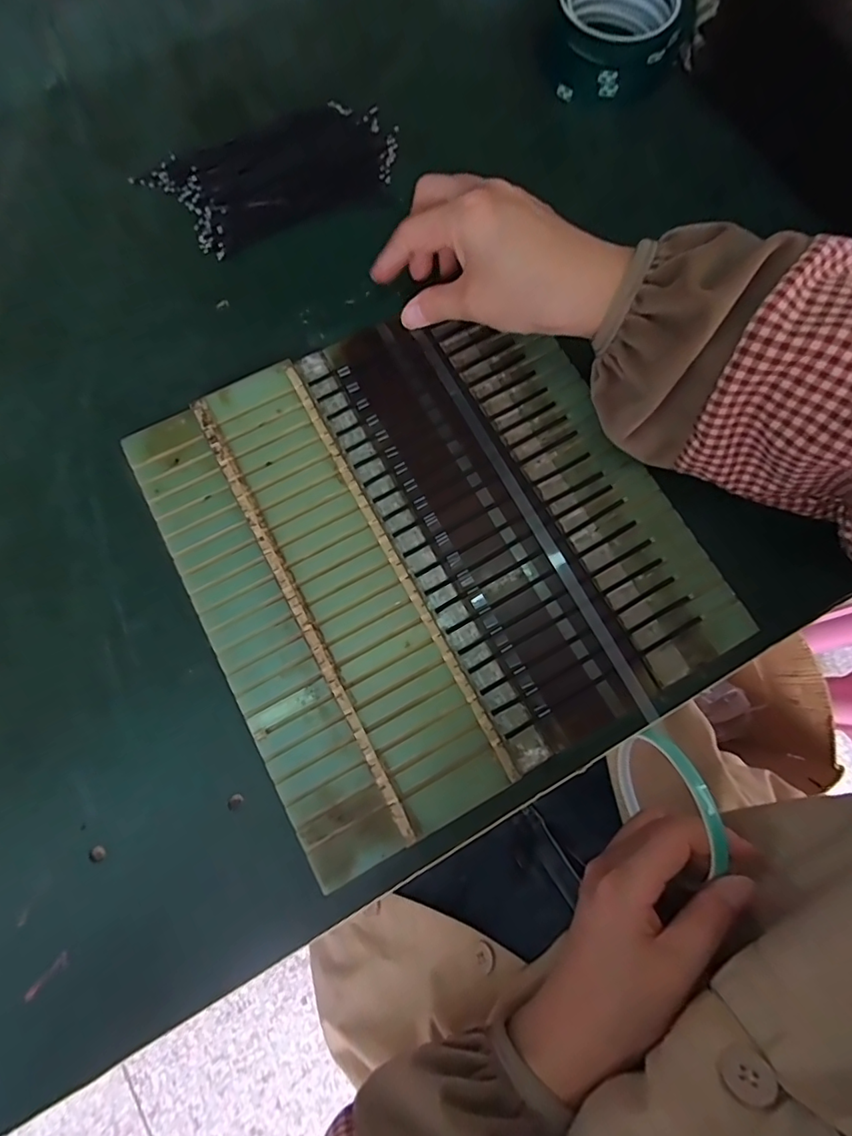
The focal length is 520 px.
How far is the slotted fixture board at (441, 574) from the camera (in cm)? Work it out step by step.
Endpoints: (228, 686), (650, 473)
Physical size ≈ 26.5 cm
Apparent size = sqrt((650 - 228)^2 + (686 - 473)^2) = 473 px
Distance = focal length * physical size / apparent size = 520 * 26.5 / 473 = 29.1 cm
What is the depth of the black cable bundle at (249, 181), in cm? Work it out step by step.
Endpoints: (133, 184), (396, 130)
Physical size ≈ 18.2 cm
Apparent size = sqrt((396 - 133)^2 + (184 - 130)^2) = 268 px
Distance = focal length * physical size / apparent size = 520 * 18.2 / 268 = 35.3 cm
